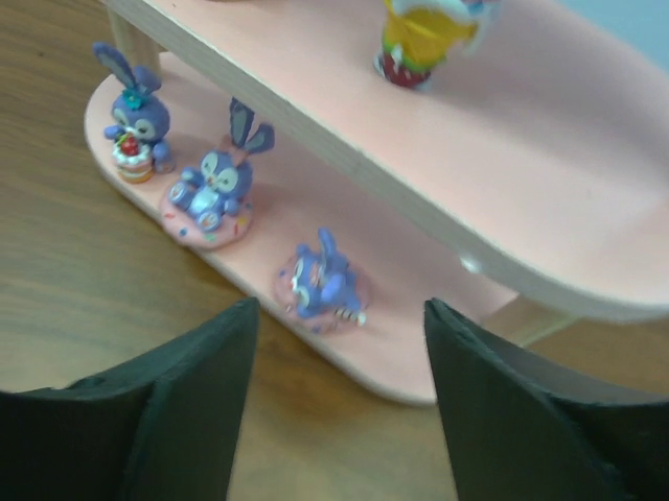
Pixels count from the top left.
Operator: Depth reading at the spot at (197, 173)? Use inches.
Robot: 10.7 in, roughly.
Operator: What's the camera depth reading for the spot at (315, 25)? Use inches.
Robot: Roughly 6.3 in from the viewpoint.
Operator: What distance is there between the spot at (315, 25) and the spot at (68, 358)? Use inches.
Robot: Approximately 9.6 in.
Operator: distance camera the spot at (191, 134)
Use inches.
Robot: It's about 13.0 in away.
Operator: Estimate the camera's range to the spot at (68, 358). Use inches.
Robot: It's 10.1 in away.
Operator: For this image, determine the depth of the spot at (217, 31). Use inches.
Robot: The spot at (217, 31) sits about 5.8 in away.
